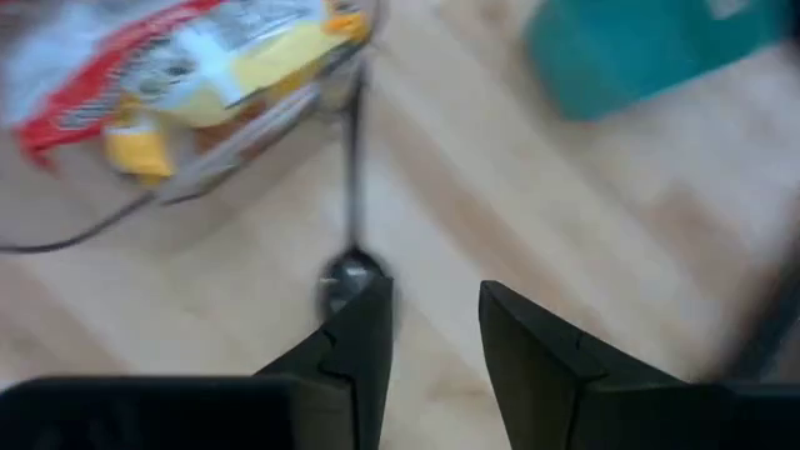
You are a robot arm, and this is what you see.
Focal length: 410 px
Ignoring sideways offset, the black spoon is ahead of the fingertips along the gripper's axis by 11.5 cm.
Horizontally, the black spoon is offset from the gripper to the left.
